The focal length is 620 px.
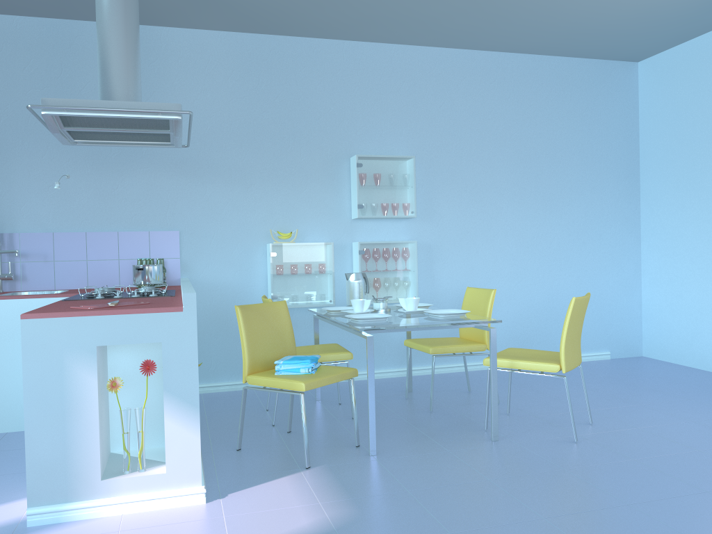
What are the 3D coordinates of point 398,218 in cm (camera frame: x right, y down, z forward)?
(32, -36, 461)

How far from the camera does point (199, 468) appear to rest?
2.34 metres

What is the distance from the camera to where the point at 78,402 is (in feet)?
7.29

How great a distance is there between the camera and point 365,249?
14.5ft

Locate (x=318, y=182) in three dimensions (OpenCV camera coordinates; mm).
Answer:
(-275, -612, 4470)

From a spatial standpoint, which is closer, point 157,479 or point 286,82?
point 157,479

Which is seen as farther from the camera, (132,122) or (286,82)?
(286,82)

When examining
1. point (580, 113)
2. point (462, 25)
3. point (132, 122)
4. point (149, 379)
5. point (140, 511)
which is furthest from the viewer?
point (580, 113)

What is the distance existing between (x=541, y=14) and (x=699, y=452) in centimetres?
287

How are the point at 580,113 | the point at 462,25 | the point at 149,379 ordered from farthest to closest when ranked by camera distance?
1. the point at 580,113
2. the point at 462,25
3. the point at 149,379

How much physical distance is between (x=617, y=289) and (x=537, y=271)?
30.6 inches

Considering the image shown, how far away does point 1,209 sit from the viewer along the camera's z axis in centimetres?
390

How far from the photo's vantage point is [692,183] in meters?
4.68

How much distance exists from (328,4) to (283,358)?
7.46 feet

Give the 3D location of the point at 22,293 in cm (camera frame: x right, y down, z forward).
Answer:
(-207, 16, 383)

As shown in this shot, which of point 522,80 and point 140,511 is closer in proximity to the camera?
point 140,511

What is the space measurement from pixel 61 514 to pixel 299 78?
127 inches

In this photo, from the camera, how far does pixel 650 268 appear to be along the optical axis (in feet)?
16.9

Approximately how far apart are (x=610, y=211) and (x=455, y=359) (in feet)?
6.06

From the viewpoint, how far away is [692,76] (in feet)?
15.2

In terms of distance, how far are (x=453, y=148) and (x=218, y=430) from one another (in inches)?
108

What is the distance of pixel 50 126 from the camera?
2841 millimetres

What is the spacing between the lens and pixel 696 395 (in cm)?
383
